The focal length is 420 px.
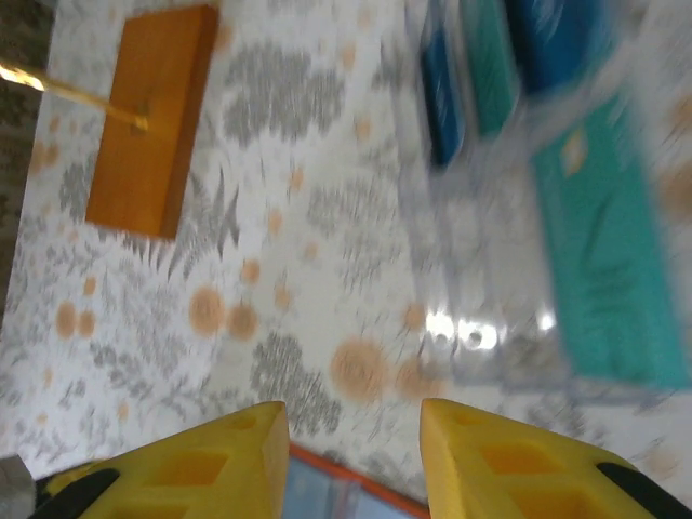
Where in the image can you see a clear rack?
[487, 324]

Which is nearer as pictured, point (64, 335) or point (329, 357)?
point (329, 357)

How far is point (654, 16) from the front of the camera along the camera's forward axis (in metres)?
0.21

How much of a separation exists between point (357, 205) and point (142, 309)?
239mm

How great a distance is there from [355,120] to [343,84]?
3.0 cm

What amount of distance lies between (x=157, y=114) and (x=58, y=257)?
223 millimetres

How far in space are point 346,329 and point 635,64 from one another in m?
0.22

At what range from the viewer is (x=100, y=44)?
1.548ft

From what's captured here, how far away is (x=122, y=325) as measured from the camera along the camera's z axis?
1.320 feet

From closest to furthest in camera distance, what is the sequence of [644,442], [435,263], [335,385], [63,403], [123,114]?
1. [644,442]
2. [435,263]
3. [335,385]
4. [123,114]
5. [63,403]

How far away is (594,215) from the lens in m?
0.13

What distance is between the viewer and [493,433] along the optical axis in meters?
0.07

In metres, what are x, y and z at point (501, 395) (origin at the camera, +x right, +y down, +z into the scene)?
(0.083, 0.075, 0.231)

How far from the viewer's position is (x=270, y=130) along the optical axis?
1.090 feet

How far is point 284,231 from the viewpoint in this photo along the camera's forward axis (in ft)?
1.03

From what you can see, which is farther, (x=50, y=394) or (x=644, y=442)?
(x=50, y=394)

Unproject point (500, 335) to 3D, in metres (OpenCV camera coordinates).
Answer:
(0.084, 0.043, 0.234)

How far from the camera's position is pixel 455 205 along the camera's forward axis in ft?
0.83
